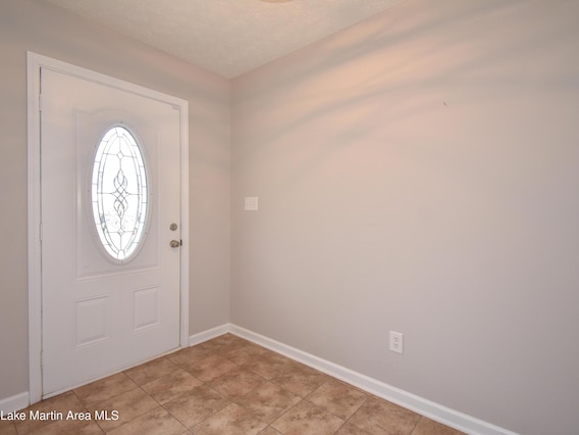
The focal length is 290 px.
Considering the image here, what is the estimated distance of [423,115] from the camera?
5.98 feet

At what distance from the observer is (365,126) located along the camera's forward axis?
6.78 ft

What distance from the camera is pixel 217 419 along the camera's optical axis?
68.7 inches

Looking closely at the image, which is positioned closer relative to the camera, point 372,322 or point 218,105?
point 372,322

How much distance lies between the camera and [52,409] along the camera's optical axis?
5.86ft

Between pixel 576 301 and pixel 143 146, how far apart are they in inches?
114

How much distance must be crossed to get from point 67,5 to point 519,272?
10.5ft

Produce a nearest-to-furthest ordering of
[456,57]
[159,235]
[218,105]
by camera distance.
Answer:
[456,57]
[159,235]
[218,105]

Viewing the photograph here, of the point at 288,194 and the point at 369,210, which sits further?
the point at 288,194

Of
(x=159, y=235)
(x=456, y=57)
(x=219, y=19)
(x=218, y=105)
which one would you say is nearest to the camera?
(x=456, y=57)

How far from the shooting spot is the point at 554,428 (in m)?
1.45

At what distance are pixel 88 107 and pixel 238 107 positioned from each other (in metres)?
1.32

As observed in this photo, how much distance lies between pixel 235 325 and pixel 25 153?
2.21 meters

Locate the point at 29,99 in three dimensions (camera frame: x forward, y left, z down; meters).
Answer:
(1.82, 1.65, -0.74)

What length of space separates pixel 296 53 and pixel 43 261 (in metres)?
2.44

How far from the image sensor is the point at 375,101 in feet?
6.63

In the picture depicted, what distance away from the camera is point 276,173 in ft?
8.61

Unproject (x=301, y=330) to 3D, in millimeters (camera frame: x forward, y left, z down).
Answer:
(2466, -99, 955)

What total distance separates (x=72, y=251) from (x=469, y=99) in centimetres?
271

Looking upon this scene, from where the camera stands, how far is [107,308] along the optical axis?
219cm

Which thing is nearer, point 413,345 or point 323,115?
point 413,345

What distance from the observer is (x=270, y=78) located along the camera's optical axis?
8.75ft

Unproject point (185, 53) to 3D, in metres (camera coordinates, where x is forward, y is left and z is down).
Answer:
(2.50, 0.91, -1.42)
